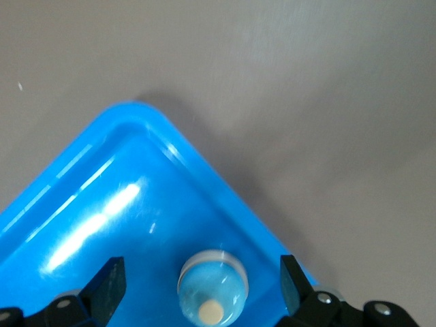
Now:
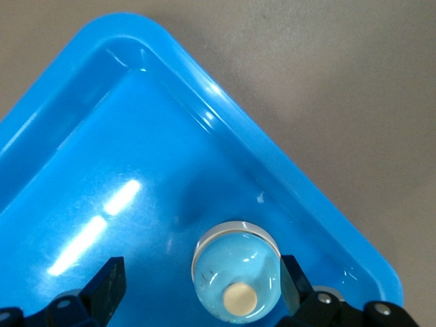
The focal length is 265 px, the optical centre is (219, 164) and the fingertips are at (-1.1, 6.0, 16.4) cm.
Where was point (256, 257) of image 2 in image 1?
[225, 282]
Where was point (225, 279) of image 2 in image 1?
[201, 297]
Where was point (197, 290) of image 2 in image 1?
[181, 303]
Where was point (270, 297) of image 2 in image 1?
[234, 311]
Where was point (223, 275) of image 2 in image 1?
[200, 294]
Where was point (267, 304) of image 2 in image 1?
[231, 317]
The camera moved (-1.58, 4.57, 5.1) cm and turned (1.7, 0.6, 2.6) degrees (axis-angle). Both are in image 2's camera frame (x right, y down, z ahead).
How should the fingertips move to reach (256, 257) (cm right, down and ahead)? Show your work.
In image 1: (225, 282)
Lens distortion: small
With the camera's turn undone = (225, 282) rotated by (-1.7, -0.6, -2.6) degrees = (228, 291)
Shift in y = 291 - 257 = 34 px
Pixels from centre = 291 - 164 = 127 px
Depth = (focal length · move down - pixels from centre · move ahead) / shift = (265 · 4.57 - 127 · 5.1) / 34 = (1211.05 - 647.7) / 34 = 563.35 / 34 = 16.6 cm
Right of the camera = (x - centre x) · depth / focal length = (256 - 219) · 16.6 / 265 = 2.3 cm
Down from the camera = (y - centre y) · depth / focal length = (257 - 164) · 16.6 / 265 = 5.8 cm
From the fingertips = (right, down, depth) - fingertips = (2.3, 5.8, 16.6) - (-1.1, 6.0, 16.4) = (3.4, -0.2, 0.2) cm
Is that point where the fingertips would close? maybe
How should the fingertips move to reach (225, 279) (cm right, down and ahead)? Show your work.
In image 1: (201, 297)
Lens distortion: small
With the camera's turn undone = (201, 297) rotated by (-1.7, -0.6, -2.6) degrees = (204, 308)
Shift in y = 308 - 279 = 29 px
Pixels from centre = 308 - 164 = 144 px
Depth = (focal length · move down - pixels from centre · move ahead) / shift = (265 · 4.57 - 144 · 5.1) / 29 = (1211.05 - 734.4) / 29 = 476.65 / 29 = 16.4 cm
Right of the camera = (x - centre x) · depth / focal length = (225 - 219) · 16.4 / 265 = 0.4 cm
Down from the camera = (y - centre y) · depth / focal length = (279 - 164) · 16.4 / 265 = 7.1 cm
From the fingertips = (right, down, depth) - fingertips = (0.4, 7.1, 16.4) - (-1.1, 6.0, 16.4) = (1.5, 1.1, 0.0) cm
Is that point where the fingertips would close? maybe
